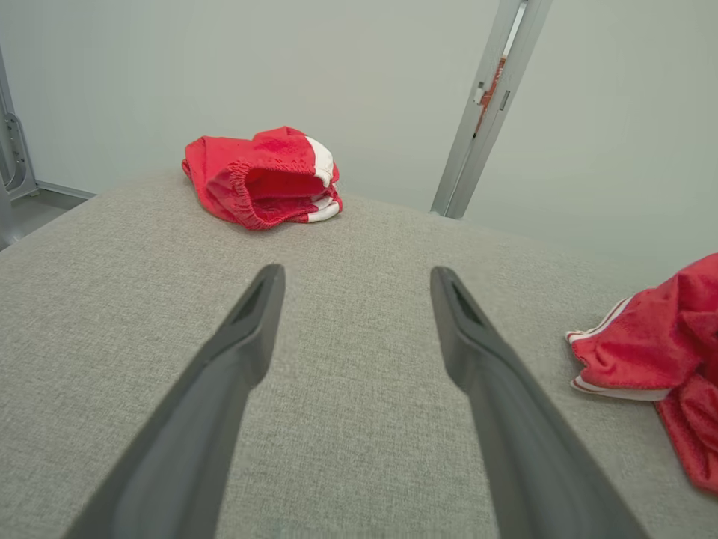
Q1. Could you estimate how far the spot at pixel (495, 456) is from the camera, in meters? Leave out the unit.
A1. 0.07

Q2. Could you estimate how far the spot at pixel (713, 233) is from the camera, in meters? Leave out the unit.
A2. 0.73

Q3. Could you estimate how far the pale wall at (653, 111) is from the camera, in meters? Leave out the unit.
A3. 0.63

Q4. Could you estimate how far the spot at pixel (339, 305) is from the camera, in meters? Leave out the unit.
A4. 0.27

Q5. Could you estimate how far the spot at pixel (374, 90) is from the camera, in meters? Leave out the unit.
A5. 0.67

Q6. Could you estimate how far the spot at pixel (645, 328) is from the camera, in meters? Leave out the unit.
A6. 0.25

